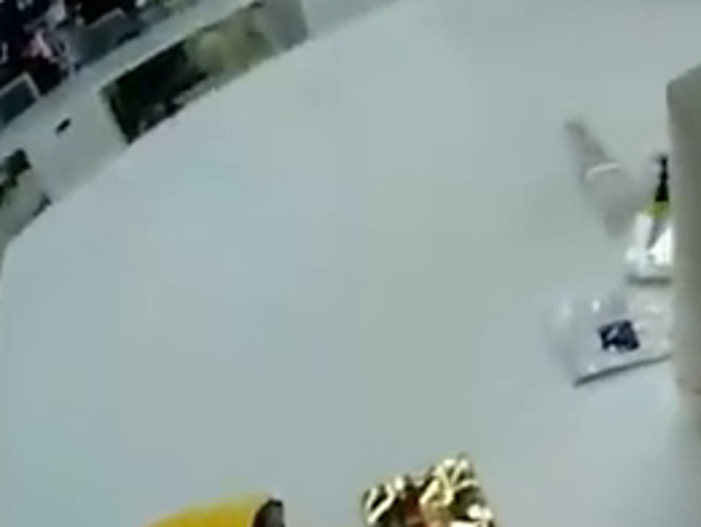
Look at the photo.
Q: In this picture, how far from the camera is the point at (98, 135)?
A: roughly 209.2 cm
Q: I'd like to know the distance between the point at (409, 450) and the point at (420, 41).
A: roughly 71.4 cm
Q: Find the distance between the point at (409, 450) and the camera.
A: roughly 30.2 cm
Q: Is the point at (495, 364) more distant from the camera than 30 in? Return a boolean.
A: false
